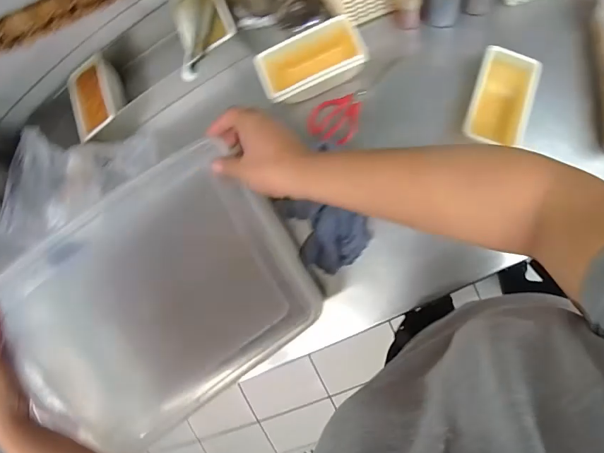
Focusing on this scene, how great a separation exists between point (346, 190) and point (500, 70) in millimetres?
371

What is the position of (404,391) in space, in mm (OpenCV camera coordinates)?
(70, 118, 288)

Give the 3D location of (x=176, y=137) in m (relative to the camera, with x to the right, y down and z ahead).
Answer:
(-0.236, -0.163, 0.774)

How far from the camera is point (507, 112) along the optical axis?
56.9 cm

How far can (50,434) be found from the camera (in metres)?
0.37

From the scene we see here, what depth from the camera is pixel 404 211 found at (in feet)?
1.11

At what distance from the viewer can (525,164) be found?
290mm

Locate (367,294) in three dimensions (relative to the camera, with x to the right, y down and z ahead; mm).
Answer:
(97, 102, 640)

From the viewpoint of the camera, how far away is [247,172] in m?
0.42

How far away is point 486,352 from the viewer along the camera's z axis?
0.24 metres

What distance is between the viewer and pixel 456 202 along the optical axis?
1.029 feet

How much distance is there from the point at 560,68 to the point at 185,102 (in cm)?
64.7

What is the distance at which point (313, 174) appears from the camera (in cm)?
37.8

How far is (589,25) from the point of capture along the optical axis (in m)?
0.52
